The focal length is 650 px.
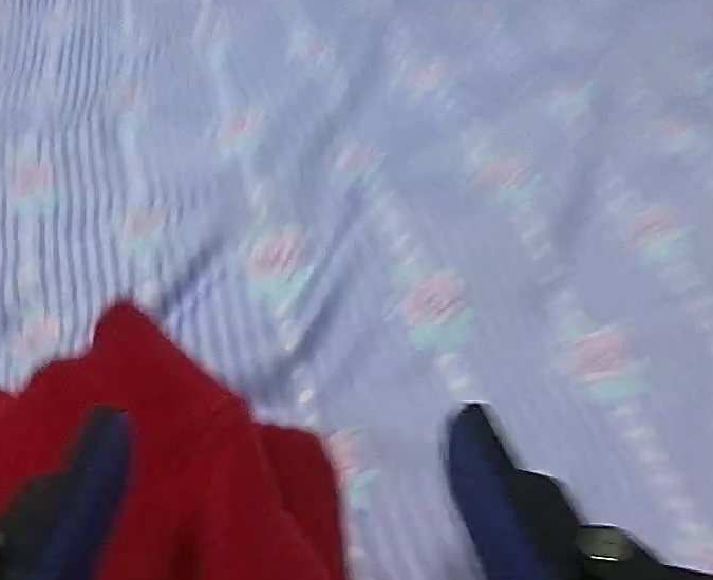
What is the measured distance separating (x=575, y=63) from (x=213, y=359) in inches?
9.77

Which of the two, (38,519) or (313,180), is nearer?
(38,519)

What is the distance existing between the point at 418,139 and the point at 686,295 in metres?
0.136

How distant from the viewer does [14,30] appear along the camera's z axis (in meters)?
0.382

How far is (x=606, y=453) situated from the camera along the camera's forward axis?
8.11 inches

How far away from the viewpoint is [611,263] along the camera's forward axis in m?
0.251

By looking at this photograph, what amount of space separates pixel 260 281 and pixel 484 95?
0.497 ft

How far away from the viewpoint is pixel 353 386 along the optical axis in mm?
219

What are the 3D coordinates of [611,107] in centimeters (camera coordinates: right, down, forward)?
(13.2, -9.0, 31.0)

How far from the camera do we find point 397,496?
198 millimetres

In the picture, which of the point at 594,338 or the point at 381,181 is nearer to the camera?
the point at 594,338

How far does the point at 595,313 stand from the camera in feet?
0.780

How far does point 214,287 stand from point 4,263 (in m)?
0.098

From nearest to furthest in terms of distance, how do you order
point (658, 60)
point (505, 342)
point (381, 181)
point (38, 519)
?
1. point (38, 519)
2. point (505, 342)
3. point (381, 181)
4. point (658, 60)

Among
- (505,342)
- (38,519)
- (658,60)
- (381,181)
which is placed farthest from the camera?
(658,60)

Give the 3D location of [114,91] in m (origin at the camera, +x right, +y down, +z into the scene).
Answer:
(-0.129, -0.106, 0.327)

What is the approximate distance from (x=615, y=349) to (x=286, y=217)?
13.8cm

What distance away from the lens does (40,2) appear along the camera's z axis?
0.404 meters

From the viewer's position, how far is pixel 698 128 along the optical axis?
0.992ft

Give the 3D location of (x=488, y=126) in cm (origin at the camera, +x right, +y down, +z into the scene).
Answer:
(6.3, -7.5, 29.8)

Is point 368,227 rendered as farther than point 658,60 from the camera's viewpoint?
No

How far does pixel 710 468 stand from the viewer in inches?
7.92

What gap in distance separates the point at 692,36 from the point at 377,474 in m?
0.338
